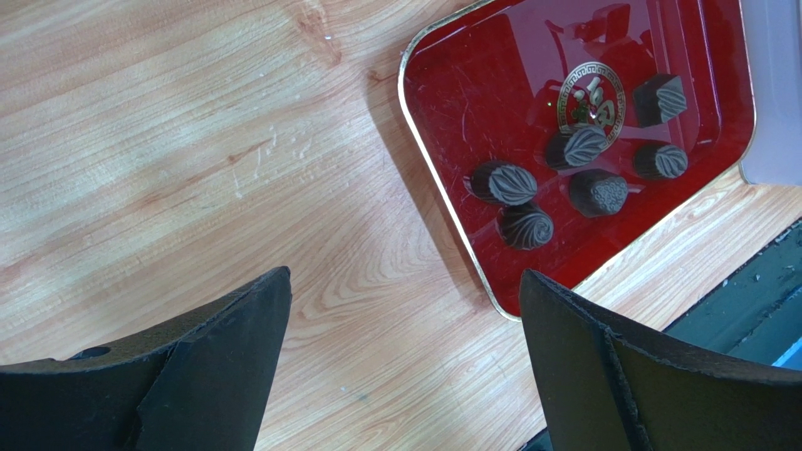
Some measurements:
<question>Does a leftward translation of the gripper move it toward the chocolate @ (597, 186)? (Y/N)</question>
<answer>N</answer>
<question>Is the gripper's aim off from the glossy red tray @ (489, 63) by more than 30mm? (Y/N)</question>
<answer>Y</answer>
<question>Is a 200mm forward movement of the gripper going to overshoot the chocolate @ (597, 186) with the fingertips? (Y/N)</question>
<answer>Y</answer>
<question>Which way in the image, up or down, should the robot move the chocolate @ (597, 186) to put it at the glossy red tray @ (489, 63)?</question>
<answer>up</answer>
